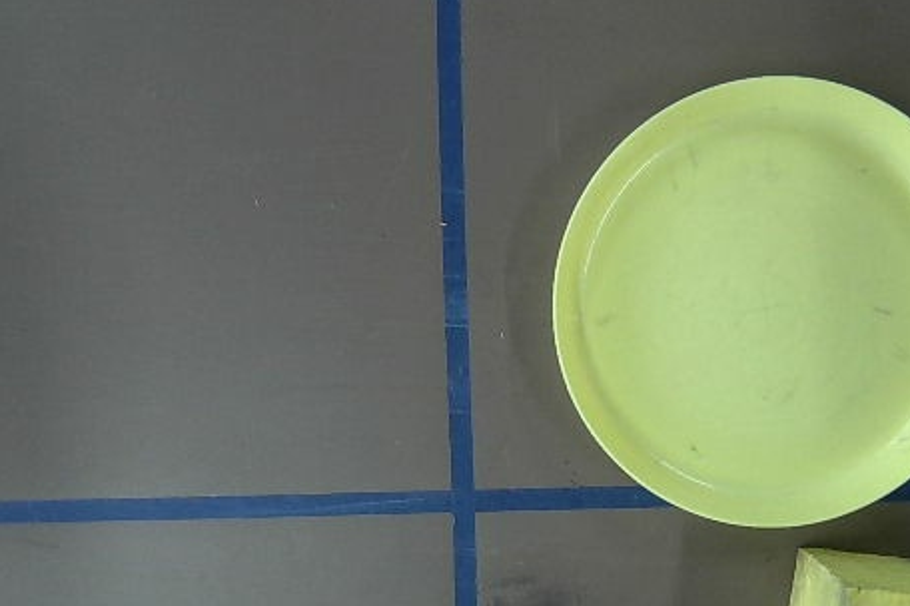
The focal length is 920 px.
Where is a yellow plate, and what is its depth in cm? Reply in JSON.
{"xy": [775, 288], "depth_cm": 39.2}
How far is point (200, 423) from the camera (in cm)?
39.8
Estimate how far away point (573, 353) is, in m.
0.384
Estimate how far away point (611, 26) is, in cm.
38.4
